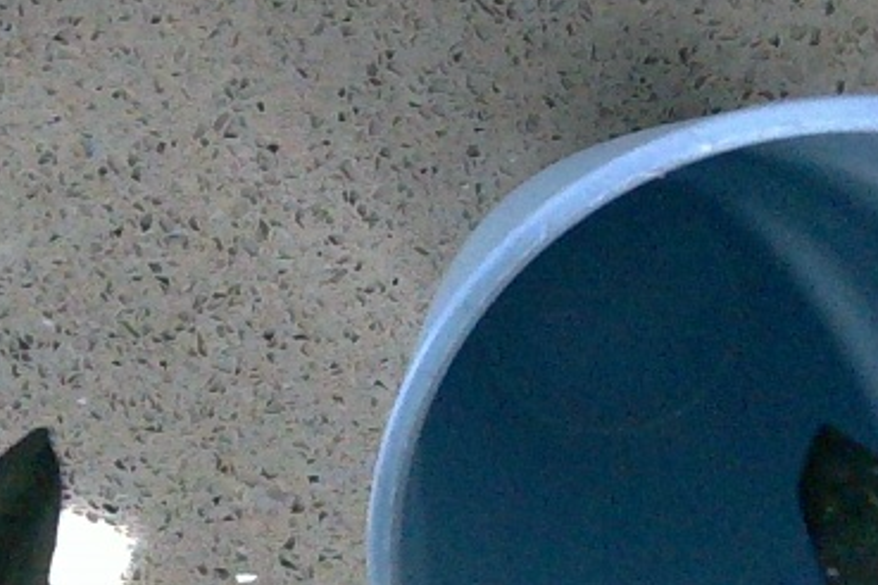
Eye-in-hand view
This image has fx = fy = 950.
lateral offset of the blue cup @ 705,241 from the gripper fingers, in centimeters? right: 6.1 centimeters
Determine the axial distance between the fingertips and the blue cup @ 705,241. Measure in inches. around 3.1 inches
